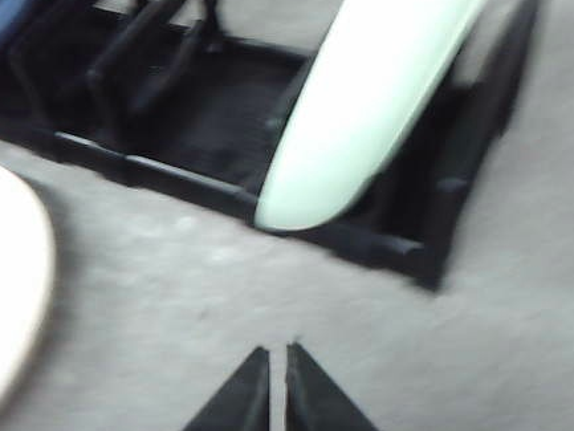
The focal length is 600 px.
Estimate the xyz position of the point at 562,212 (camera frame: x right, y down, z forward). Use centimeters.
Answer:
(13.0, -0.1, 28.7)

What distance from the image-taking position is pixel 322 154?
0.582ft

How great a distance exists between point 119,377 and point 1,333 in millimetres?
67

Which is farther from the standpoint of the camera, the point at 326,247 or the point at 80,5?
the point at 80,5

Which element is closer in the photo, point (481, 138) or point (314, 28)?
point (481, 138)

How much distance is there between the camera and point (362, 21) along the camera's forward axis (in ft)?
0.490

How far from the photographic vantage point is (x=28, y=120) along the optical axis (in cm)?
34.3

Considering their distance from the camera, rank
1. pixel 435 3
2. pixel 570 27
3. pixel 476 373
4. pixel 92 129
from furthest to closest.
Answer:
pixel 570 27 → pixel 92 129 → pixel 476 373 → pixel 435 3

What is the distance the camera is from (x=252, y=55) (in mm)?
365

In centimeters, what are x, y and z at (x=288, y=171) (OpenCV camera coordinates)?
(0.0, -1.3, 18.2)

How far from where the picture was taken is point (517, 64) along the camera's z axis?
10.03 inches

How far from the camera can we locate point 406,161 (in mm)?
291

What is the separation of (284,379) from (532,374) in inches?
3.99

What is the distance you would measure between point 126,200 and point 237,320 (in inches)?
3.94

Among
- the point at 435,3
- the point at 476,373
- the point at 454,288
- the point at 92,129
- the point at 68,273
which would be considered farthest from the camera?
the point at 92,129

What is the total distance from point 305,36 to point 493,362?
23.6 cm

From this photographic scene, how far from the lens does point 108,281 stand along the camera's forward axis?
0.297 meters

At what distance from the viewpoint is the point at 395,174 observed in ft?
0.782

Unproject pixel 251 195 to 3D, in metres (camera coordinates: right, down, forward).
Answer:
(-0.017, -0.010, 0.290)

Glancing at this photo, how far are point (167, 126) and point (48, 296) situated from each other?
0.379 ft

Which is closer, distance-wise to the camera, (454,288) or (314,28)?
(454,288)

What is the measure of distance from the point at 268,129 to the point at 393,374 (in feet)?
0.375

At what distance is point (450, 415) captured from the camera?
9.42 inches
